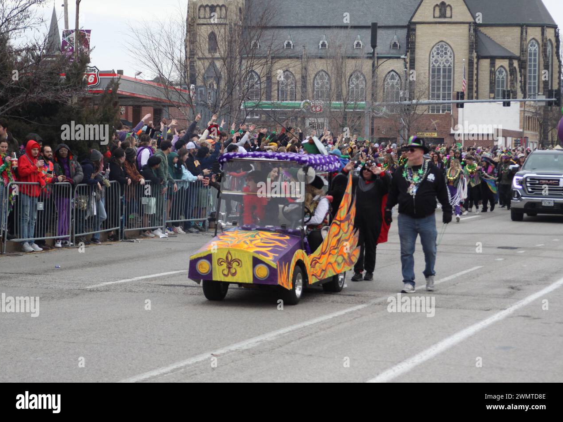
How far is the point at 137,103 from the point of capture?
3771cm

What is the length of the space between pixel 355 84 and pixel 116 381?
6131 cm

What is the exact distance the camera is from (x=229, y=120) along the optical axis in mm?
30249

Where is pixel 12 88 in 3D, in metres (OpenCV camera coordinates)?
(-5.41, -2.47, 17.00)

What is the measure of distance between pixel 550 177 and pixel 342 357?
19054 mm

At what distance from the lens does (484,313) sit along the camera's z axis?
9.74 m

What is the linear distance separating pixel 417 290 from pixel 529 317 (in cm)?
228

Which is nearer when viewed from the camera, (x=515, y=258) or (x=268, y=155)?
(x=268, y=155)

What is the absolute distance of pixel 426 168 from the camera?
11212mm

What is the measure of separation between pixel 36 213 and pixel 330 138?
820cm

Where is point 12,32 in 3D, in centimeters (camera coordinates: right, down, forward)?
(-539, -357, 1693)

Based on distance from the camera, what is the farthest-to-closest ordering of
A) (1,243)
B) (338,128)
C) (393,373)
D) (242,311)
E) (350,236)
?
(338,128) > (1,243) > (350,236) > (242,311) > (393,373)

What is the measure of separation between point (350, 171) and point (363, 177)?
0.97 metres

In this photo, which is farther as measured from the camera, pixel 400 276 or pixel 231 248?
pixel 400 276

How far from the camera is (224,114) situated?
30952 mm

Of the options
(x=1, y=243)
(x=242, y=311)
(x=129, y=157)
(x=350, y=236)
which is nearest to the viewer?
(x=242, y=311)

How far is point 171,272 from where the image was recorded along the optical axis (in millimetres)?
13225

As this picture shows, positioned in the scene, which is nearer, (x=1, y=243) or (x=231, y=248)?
(x=231, y=248)

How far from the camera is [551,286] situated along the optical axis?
39.3ft

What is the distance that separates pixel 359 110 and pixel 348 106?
3142 mm

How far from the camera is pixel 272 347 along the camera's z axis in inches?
306

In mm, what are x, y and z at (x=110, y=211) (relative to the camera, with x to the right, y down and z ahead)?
(-3523, 14, 17372)
